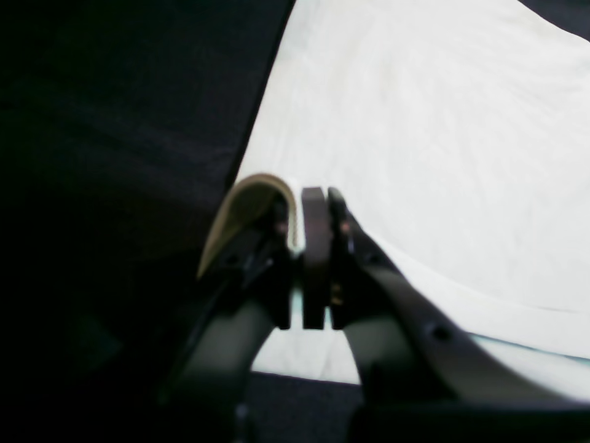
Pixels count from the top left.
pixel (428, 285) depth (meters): 0.213
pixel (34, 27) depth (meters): 0.180
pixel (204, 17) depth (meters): 0.215
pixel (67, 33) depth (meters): 0.185
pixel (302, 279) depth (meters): 0.100
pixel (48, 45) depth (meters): 0.179
